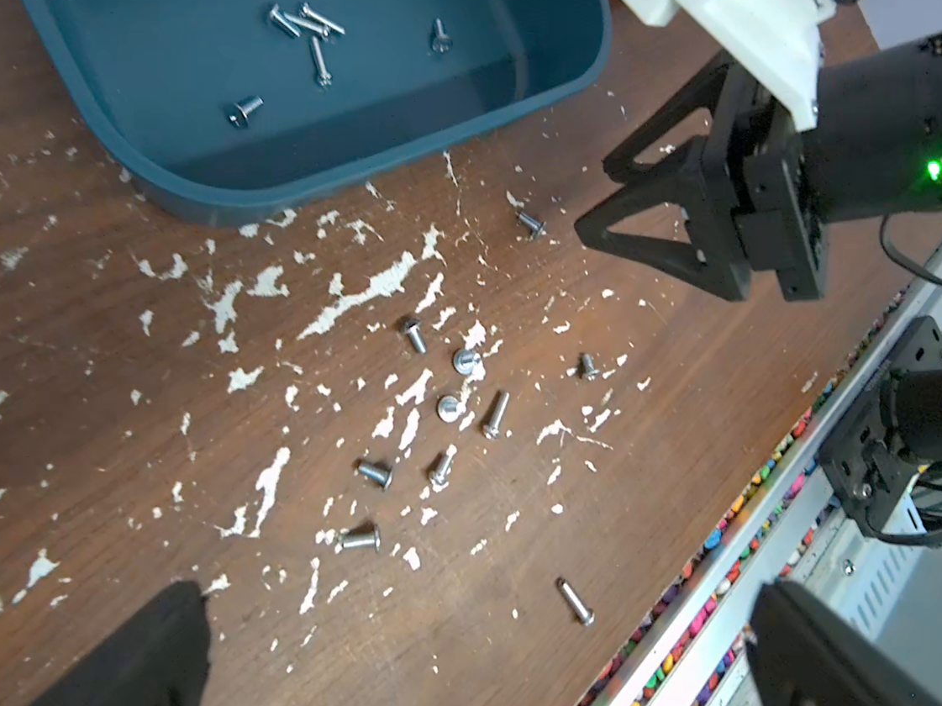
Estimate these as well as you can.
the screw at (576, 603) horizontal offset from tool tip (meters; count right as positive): 0.053
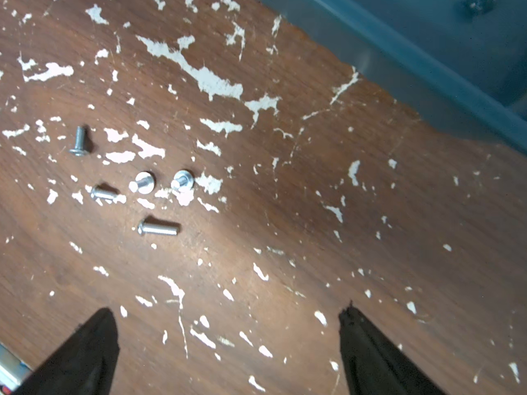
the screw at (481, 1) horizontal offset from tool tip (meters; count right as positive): 0.117
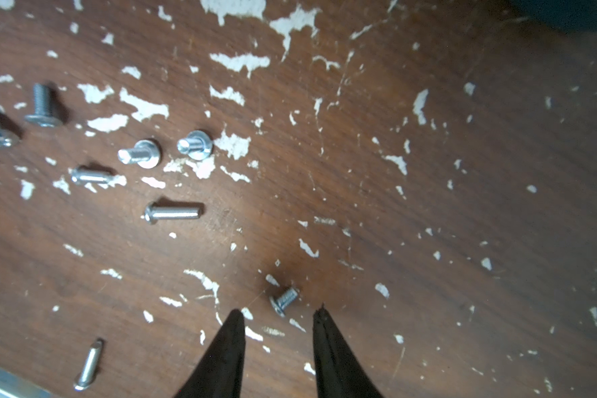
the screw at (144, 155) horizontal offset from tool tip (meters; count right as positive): -0.057
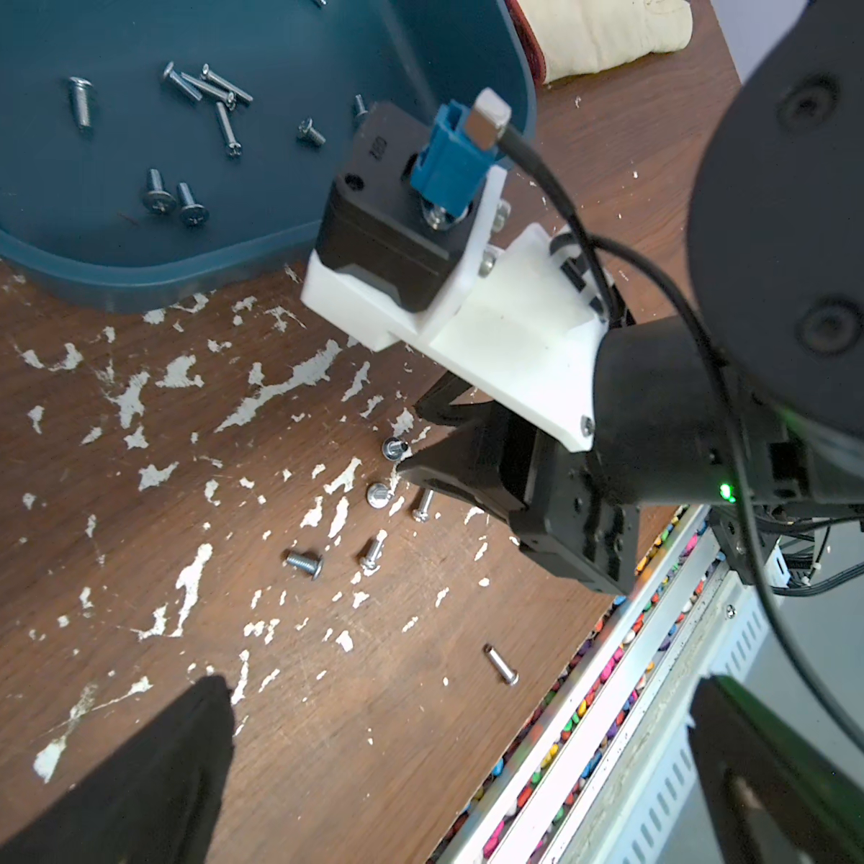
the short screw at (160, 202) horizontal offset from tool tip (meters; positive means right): -0.124
